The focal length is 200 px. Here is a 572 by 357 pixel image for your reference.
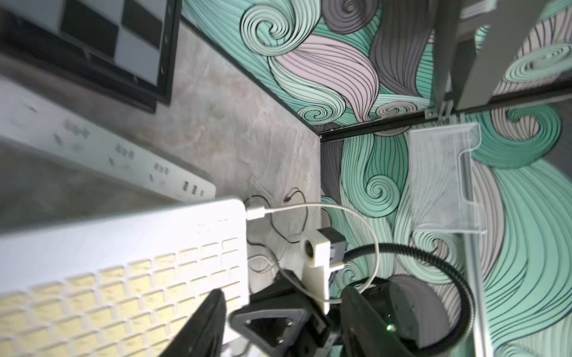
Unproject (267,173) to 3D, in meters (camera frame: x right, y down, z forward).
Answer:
(-0.034, -0.019, 0.476)

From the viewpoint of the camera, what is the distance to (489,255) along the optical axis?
1.746 feet

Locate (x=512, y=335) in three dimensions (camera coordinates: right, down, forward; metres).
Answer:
(0.572, 0.357, 0.497)

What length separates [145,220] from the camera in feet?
0.50

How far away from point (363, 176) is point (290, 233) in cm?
37.1

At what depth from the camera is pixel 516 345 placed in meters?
0.49

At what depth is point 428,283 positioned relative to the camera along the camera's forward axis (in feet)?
1.98

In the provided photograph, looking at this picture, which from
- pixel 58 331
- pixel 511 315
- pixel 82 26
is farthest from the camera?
pixel 511 315

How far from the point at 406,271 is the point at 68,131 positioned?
2.648 feet

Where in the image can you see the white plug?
[255, 213]

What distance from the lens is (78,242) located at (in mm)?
132

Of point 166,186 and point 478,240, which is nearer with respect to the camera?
point 166,186

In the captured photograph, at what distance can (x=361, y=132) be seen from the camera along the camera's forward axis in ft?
2.44

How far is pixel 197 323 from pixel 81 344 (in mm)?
154

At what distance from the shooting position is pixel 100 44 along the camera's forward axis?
201 mm

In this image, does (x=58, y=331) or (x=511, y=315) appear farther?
(x=511, y=315)

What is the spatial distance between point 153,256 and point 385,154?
0.73 metres

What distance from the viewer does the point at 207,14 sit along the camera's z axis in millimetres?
346
